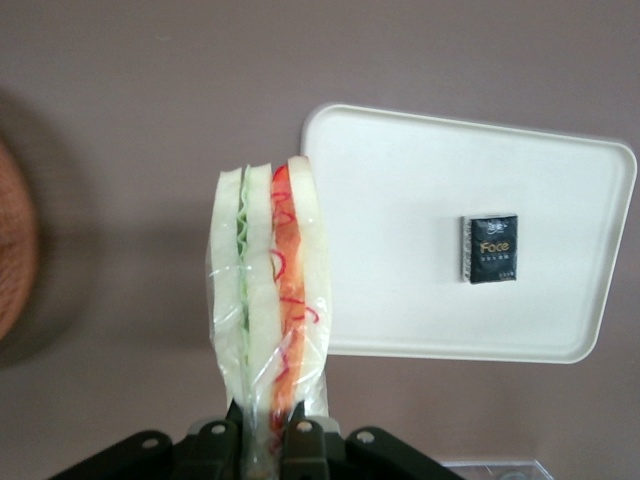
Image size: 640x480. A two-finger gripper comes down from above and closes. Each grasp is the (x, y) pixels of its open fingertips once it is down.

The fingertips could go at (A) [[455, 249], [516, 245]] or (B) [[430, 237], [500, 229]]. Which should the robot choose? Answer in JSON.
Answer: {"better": "A", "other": "finger_hits_object"}

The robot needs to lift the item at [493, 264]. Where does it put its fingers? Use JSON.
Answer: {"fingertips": [[453, 252], [518, 240]]}

